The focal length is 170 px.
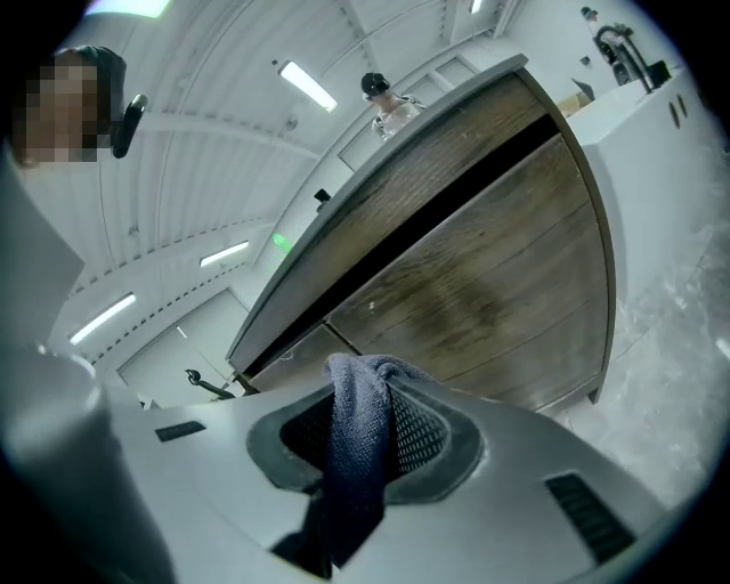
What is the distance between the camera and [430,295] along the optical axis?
0.186 metres

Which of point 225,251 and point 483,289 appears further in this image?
point 225,251

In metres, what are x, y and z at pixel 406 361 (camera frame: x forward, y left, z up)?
(0.236, -0.058, -0.100)

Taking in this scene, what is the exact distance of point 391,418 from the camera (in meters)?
0.088

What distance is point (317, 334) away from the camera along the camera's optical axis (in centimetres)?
25.2

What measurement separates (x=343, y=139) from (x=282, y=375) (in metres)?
4.215

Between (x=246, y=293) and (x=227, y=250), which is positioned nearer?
(x=227, y=250)

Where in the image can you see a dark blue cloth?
[357, 456]

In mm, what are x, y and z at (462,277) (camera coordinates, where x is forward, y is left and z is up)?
(169, -102, 15)

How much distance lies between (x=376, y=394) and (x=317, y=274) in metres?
0.150

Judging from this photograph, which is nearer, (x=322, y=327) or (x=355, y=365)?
(x=355, y=365)

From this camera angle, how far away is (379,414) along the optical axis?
3.32 inches

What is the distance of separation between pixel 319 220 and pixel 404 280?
0.110 metres

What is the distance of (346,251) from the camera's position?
0.593 ft

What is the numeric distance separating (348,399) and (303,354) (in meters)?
0.226

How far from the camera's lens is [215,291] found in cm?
362.3

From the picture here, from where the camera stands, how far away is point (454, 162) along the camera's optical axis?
12.1cm

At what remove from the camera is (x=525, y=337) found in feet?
0.583
